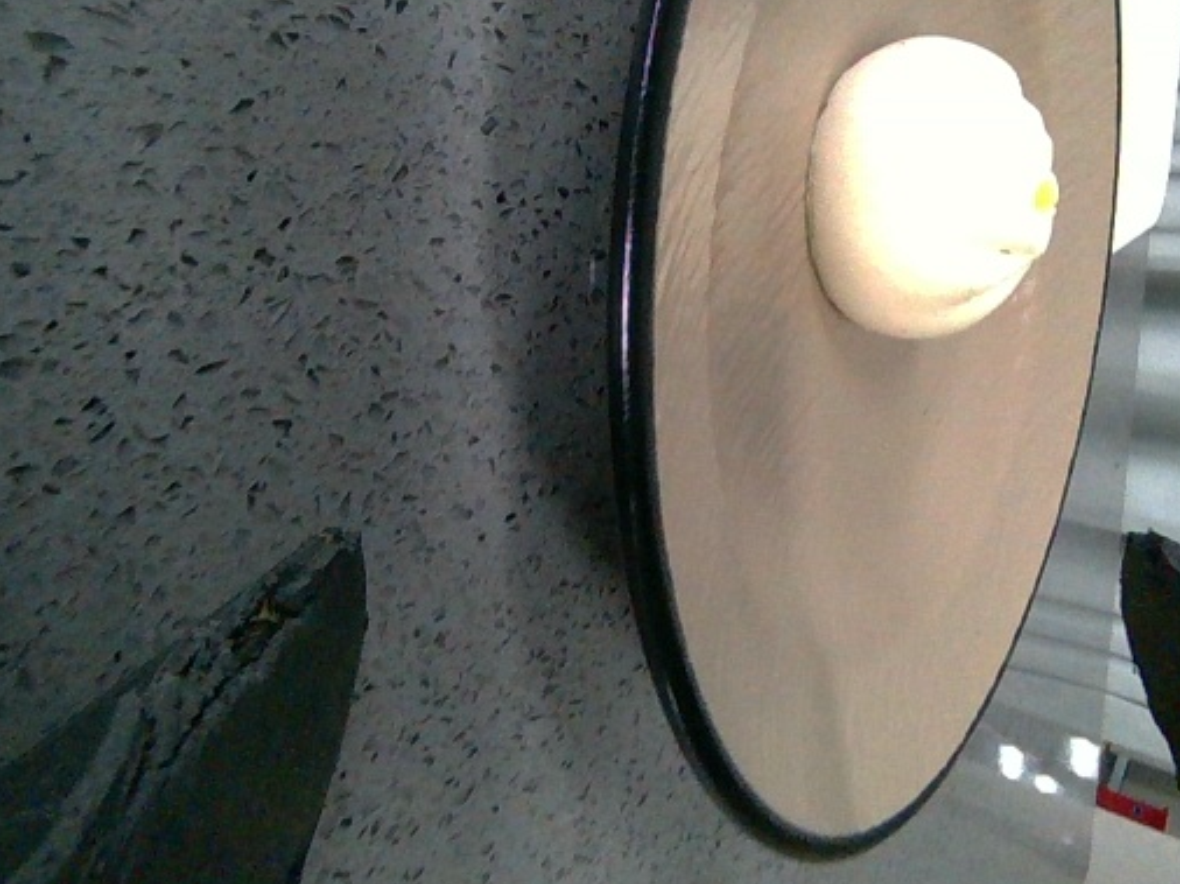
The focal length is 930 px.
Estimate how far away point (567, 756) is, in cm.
17.6
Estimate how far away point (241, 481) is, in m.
0.117
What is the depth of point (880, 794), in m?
0.176
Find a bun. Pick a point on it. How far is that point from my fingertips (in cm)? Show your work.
Where the fingertips would meet: at (721, 560), depth ≈ 10.0 cm
Bun: at (929, 185), depth ≈ 16.0 cm
Ahead = object depth - fingertip depth = 16.0 - 10.0 = 6.0 cm
Right of the fingertips ≈ 4.1 cm
Down from the fingertips ≈ -5.1 cm
Straight-line distance = √(ahead² + right² + down²) = √(6.0² + 4.1² + (-5.1)²) = 8.9 cm
